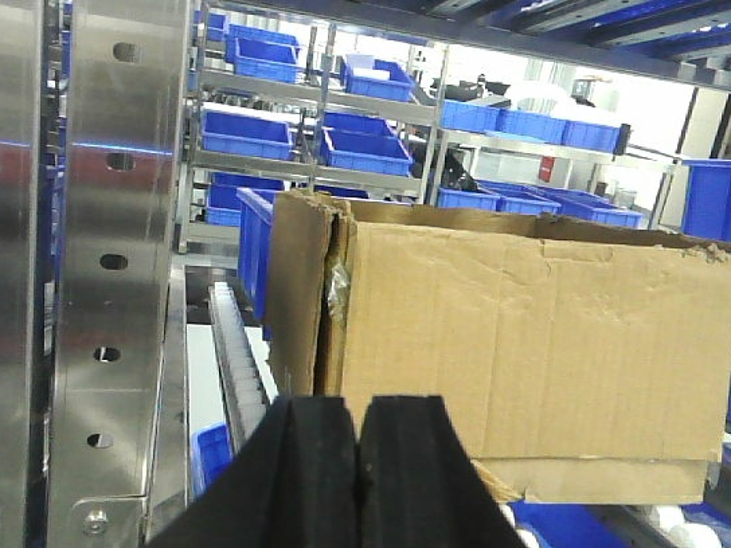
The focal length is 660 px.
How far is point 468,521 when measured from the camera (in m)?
0.08

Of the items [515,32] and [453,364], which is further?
[515,32]

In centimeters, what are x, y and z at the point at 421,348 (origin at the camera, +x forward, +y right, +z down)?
(43.7, 3.6, 4.9)

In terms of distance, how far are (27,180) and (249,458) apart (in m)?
0.22

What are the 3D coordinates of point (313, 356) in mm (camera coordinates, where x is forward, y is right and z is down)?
(451, -35, 56)

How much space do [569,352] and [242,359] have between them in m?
0.34

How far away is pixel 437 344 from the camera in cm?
44.1

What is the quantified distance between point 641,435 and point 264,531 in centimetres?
49.3

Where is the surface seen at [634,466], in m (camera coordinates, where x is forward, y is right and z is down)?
(0.516, 0.203, 0.145)

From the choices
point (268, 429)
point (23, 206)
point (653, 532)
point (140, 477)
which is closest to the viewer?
point (268, 429)

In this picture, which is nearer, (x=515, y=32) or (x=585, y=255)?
(x=585, y=255)

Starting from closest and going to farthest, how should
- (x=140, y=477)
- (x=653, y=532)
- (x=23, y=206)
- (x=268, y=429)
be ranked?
(x=268, y=429)
(x=23, y=206)
(x=140, y=477)
(x=653, y=532)

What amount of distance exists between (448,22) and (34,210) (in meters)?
0.81

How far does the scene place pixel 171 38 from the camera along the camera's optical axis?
274 mm

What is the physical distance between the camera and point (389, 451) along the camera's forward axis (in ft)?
0.31

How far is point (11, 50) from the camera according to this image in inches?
9.85

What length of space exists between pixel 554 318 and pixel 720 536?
0.23m

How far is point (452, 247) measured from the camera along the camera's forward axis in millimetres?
441

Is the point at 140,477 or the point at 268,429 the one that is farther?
the point at 140,477

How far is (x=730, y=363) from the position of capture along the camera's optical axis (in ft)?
1.72

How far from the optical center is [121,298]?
11.99 inches

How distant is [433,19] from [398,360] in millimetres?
683

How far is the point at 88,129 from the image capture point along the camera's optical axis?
27.2 cm
